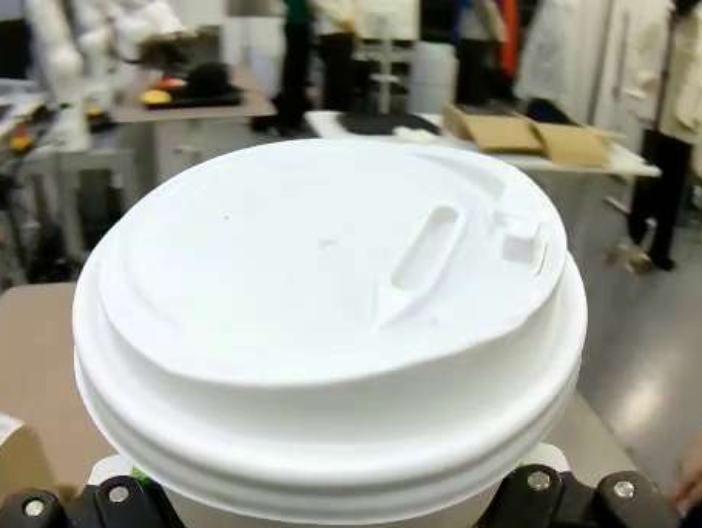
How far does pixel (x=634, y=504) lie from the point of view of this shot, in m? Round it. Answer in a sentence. From the viewpoint of this photo, pixel (x=634, y=504) is 0.09 m away.
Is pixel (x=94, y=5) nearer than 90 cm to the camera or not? no
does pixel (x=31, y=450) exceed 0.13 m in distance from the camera yes
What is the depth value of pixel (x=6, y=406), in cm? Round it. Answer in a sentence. Pixel (x=6, y=406) sits 61 cm from the camera.
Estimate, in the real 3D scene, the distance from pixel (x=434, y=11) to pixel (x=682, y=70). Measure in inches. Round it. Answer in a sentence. The real-world distance between pixel (x=434, y=11) and pixel (x=682, y=70) is approximately 154 in.
